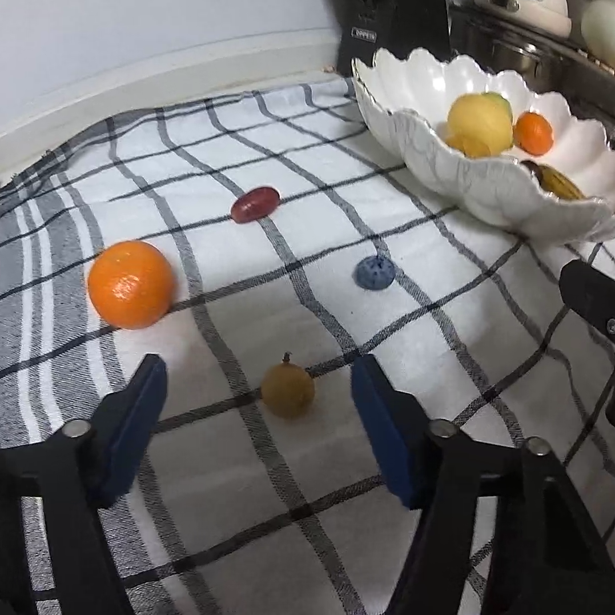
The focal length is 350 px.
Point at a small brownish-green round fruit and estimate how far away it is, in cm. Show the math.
Position in the image: (286, 388)
Edges: (268, 408), (306, 371)
Apparent size = √((306 - 268)² + (408 - 371)²) = 53 px
Physical size ≈ 2.2 cm
Distance from the camera = focal length · physical size / apparent size = 350 · 2.2 / 53 = 14.5 cm
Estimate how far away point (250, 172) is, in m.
0.268
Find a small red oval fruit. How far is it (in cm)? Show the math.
Position in the image: (257, 202)
Edges: (231, 216), (278, 193)
Apparent size = √((278 - 231)² + (216 - 193)²) = 52 px
Physical size ≈ 3.5 cm
Distance from the camera = focal length · physical size / apparent size = 350 · 3.5 / 52 = 23.6 cm
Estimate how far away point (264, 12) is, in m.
0.368
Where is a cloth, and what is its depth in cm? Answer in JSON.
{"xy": [251, 514], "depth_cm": 11.5}
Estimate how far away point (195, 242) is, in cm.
21.9
